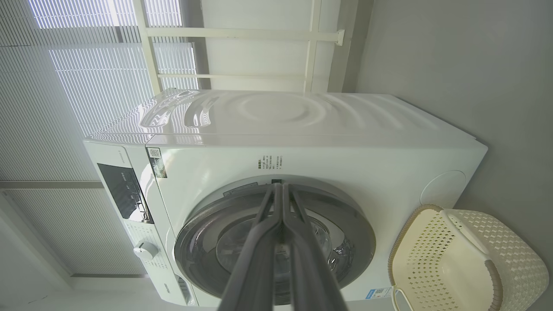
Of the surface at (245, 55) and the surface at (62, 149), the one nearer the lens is the surface at (245, 55).
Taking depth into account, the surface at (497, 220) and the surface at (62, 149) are 2.337m apart.
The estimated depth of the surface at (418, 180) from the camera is 0.462m.
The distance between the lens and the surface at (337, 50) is 1.189m.
